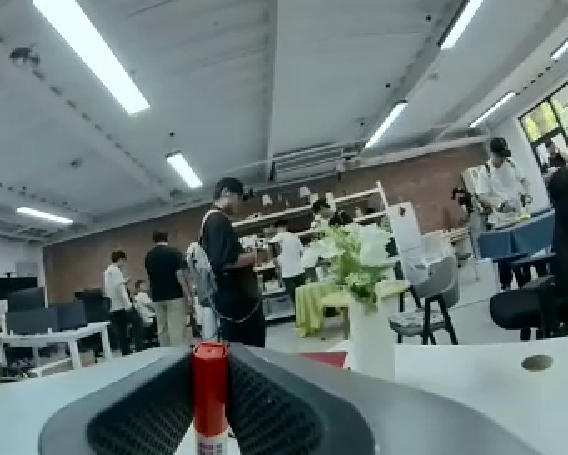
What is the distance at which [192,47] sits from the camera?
1.774m

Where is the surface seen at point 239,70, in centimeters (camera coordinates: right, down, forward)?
(-37.6, -157.0, 226.3)

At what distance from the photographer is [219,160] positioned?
4.047 metres

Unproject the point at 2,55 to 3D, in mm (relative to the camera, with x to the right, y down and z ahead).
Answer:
(-1863, -1262, 828)

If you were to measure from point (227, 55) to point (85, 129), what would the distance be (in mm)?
1657

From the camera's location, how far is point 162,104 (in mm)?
2295

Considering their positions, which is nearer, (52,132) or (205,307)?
(205,307)

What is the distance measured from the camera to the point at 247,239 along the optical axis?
14.254 ft

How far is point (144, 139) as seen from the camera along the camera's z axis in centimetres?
273.9

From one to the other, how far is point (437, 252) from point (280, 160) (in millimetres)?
2939

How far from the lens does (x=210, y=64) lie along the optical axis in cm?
204.5

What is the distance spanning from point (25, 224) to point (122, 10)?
4.238m

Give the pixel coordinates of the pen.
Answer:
[209, 439]

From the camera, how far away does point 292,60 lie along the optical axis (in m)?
2.368

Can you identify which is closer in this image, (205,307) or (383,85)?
(205,307)

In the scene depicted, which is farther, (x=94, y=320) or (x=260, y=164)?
(x=260, y=164)

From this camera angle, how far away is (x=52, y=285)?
3.513 m

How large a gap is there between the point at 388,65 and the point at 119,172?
4.044m
